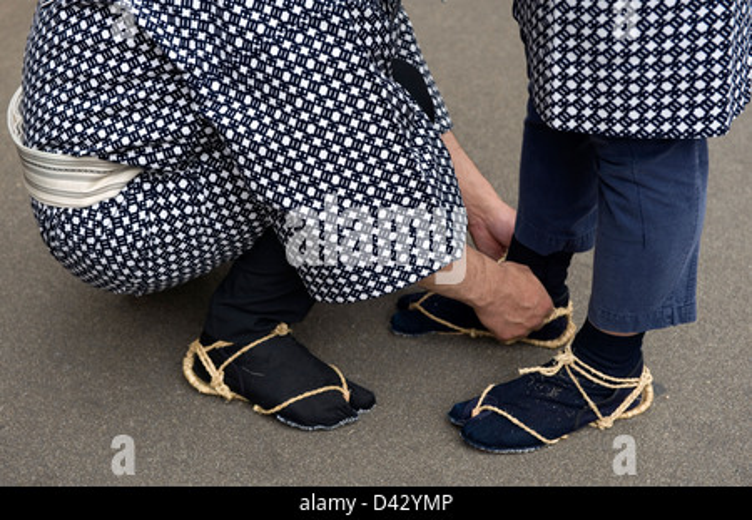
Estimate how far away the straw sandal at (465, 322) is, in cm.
260.1
